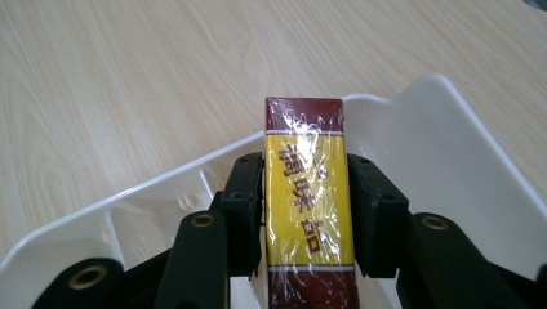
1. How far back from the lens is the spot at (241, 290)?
roughly 17.6cm
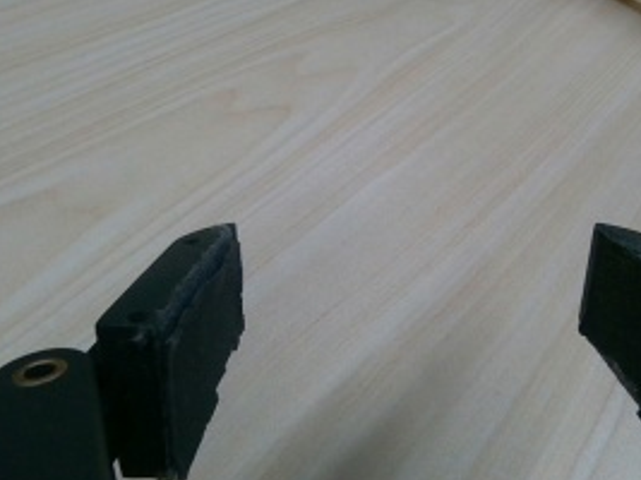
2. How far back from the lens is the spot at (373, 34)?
roughly 24.6cm
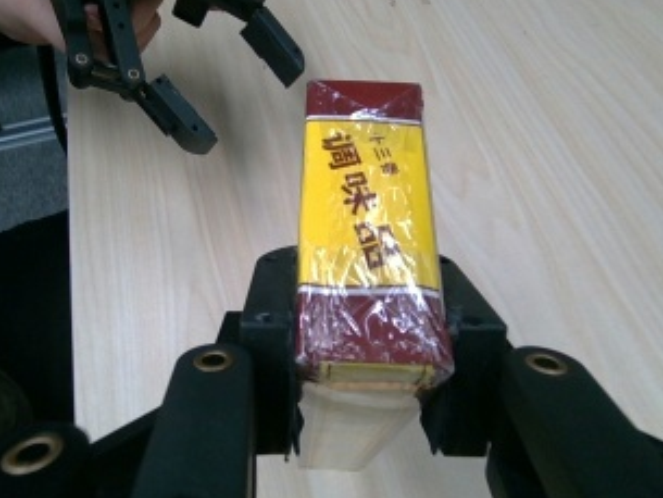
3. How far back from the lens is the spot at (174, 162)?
roughly 30.8cm
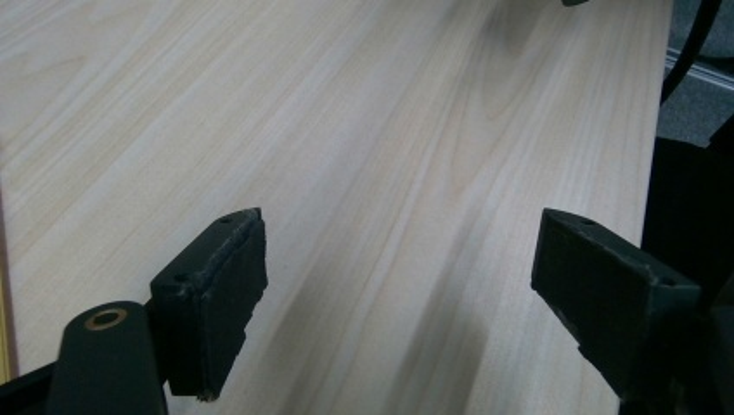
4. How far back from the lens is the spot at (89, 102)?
roughly 15.1cm
